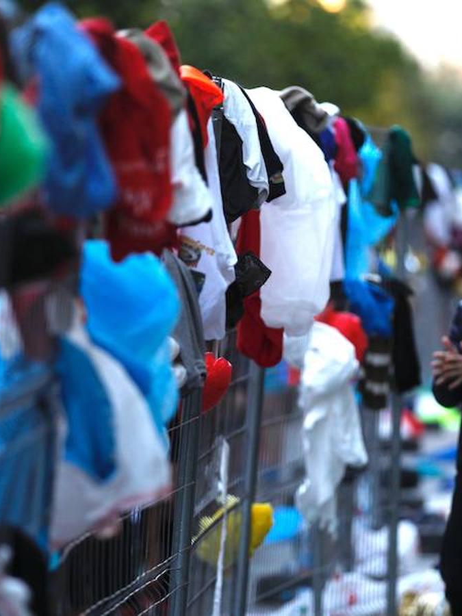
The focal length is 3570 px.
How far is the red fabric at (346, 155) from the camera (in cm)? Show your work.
Endpoints: (343, 117), (345, 186)
Real span ~ 30.0 cm
Span in the image = sqrt((345 - 343)**2 + (186 - 117)**2) = 69 px
Depth = focal length * real span / span in the image = 3570 * 30.0 / 69 = 1552.2 cm
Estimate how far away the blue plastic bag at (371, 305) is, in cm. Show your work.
Endpoints: (370, 280), (370, 338)
Real span ~ 27.2 cm
Span in the image = 338 - 280 = 58 px
Depth = focal length * real span / span in the image = 3570 * 27.2 / 58 = 1674.2 cm
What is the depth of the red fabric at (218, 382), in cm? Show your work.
Endpoints: (212, 352), (207, 411)
Real span ~ 20.8 cm
Span in the image = sqrt((212 - 207)**2 + (411 - 352)**2) = 59 px
Depth = focal length * real span / span in the image = 3570 * 20.8 / 59 = 1258.6 cm
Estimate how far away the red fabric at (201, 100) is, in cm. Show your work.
Endpoints: (181, 65), (206, 145)
Real span ~ 25.6 cm
Span in the image = sqrt((206 - 181)**2 + (145 - 65)**2) = 84 px
Depth = focal length * real span / span in the image = 3570 * 25.6 / 84 = 1088.0 cm
